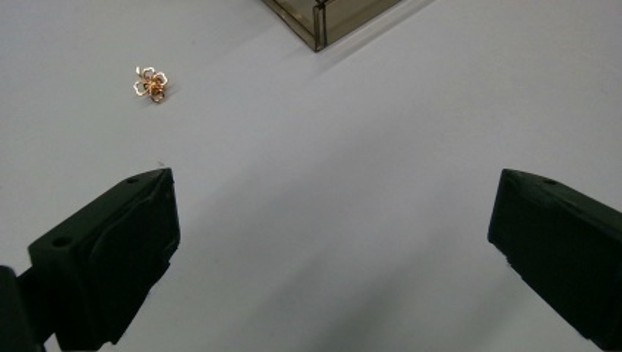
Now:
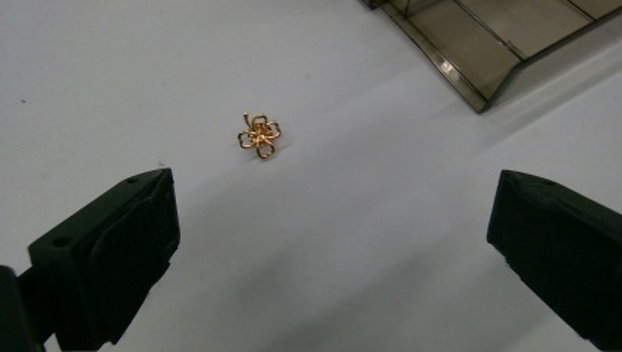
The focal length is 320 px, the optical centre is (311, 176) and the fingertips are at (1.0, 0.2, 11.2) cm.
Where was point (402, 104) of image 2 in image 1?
[261, 52]
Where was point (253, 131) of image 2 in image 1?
[145, 81]
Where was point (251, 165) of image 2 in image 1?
[149, 108]
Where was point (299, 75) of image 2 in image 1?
[185, 40]
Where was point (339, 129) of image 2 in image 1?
[215, 75]
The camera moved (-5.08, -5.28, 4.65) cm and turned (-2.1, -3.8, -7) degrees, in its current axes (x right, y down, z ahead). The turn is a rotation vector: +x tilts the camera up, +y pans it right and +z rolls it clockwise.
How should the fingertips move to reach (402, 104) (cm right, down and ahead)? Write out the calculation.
Match in image 1: (261, 52)
Lens distortion: small
Corrected for the turn = (261, 52) rotated by (2.1, 3.8, 7) degrees = (298, 35)
Shift in x = 298 - 402 = -104 px
Pixels from centre = 298 - 311 = -13 px
Depth = (focal length × move right - pixels from centre × move ahead) / shift = (320 × (-5.08) - (-13) × 4.65) / (-104) = (-1625.6 - (-60.45)) / (-104) = -1565.15 / (-104) = 15.0 cm
Right of the camera = (x - centre x) × depth / focal length = (402 - 311) × 15.0 / 320 = 4.3 cm
Down from the camera = (y - centre y) × depth / focal length = (104 - 176) × 15.0 / 320 = -3.4 cm
From the fingertips = (right, down, depth) - fingertips = (4.3, -3.4, 15.0) - (1.0, 0.2, 11.2) = (3.3, -3.6, 3.8) cm
Would the fingertips close on that exact spot? no
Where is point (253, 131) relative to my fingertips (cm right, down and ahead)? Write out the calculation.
Match in image 1: (145, 81)
Lens distortion: small
Corrected for the turn = (145, 81) rotated by (2.1, 3.8, 7) degrees = (182, 53)
Shift in y = 53 - 131 = -78 px
Pixels from centre = 53 - 176 = -123 px
Depth = (focal length × move down - pixels from centre × move ahead) / shift = (320 × (-5.28) - (-123) × 4.65) / (-78) = (-1689.6 - (-571.95)) / (-78) = -1117.65 / (-78) = 14.3 cm
Right of the camera = (x - centre x) × depth / focal length = (253 - 311) × 14.3 / 320 = -2.6 cm
Down from the camera = (y - centre y) × depth / focal length = (131 - 176) × 14.3 / 320 = -2.0 cm
From the fingertips = (right, down, depth) - fingertips = (-2.6, -2.0, 14.3) - (1.0, 0.2, 11.2) = (-3.6, -2.2, 3.1) cm
Would the fingertips close on that exact spot? no
